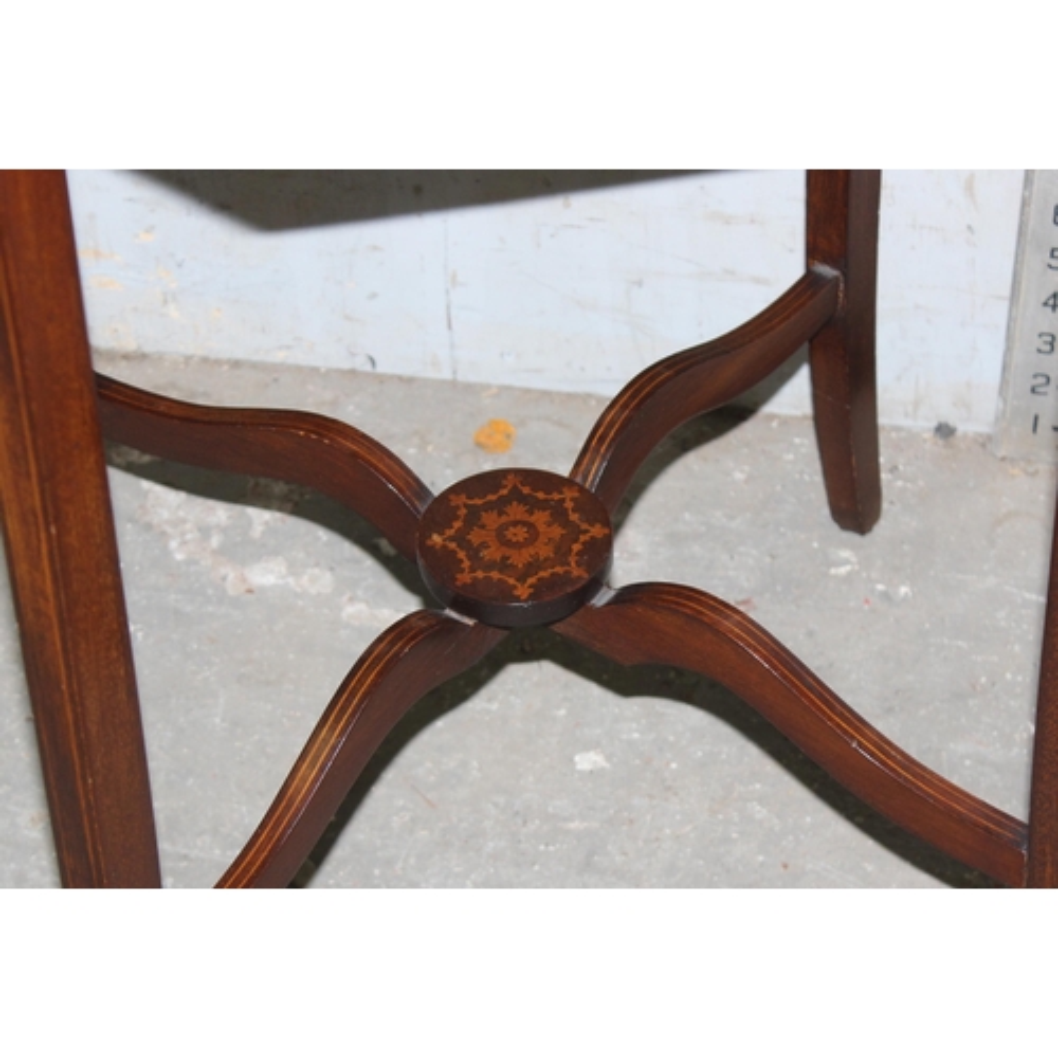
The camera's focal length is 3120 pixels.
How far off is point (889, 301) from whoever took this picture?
1.93 metres.

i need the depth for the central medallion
1.54 metres.

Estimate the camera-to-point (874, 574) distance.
1.86 metres.

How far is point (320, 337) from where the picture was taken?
2.06 metres.

